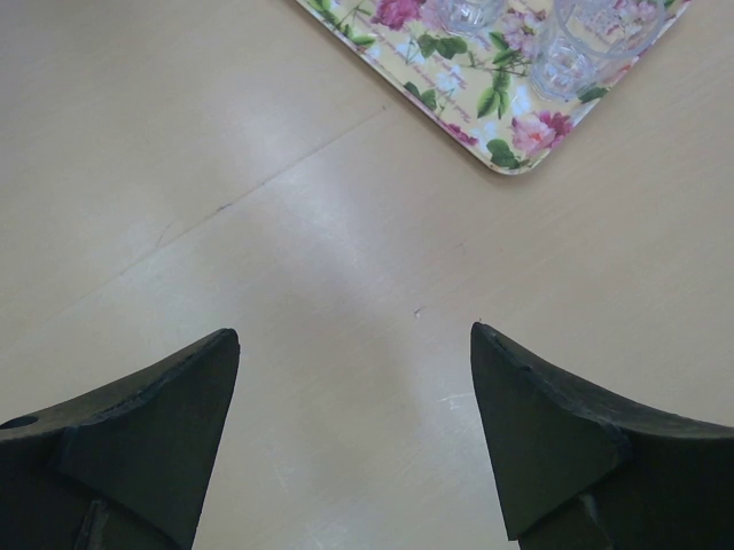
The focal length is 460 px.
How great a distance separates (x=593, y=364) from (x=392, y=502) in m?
0.16

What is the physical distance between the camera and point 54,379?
1.009ft

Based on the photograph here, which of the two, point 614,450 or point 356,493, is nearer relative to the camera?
point 614,450

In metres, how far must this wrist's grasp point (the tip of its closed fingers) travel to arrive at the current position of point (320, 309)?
0.17

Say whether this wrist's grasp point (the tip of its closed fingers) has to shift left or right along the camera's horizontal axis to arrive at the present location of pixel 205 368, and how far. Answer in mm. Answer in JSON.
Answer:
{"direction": "left", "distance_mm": 38}

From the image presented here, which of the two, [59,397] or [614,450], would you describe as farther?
[59,397]

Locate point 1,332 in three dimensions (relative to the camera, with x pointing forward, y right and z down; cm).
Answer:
(31.2, -25.6, 3.8)

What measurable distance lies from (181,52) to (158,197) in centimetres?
11.6

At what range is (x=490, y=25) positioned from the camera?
338mm

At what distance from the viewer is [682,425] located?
69mm

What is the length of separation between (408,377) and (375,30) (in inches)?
10.13

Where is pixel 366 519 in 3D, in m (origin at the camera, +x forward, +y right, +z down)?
(0.293, -0.002, 0.157)

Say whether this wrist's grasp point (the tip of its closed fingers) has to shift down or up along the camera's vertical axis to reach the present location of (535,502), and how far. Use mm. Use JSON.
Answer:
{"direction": "down", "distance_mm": 27}

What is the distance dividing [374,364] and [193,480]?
203mm

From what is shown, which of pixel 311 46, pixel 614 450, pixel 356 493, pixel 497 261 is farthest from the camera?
pixel 311 46

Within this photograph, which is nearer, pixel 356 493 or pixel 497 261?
pixel 356 493

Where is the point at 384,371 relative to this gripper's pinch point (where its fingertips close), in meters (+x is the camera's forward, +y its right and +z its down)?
(0.158, 0.016, 0.044)

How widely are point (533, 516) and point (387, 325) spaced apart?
220mm

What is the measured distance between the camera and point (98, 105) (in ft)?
1.10

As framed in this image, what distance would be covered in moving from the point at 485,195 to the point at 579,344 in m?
0.12

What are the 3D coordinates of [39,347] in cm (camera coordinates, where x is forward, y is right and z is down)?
(31.1, -22.9, 4.8)

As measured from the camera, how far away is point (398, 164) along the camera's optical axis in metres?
0.33

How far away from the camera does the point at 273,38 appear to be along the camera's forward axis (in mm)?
343

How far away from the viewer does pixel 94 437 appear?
0.236ft

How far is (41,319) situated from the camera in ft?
1.03

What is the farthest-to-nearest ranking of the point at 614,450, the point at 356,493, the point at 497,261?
1. the point at 497,261
2. the point at 356,493
3. the point at 614,450

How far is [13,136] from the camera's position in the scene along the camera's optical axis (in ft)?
1.09
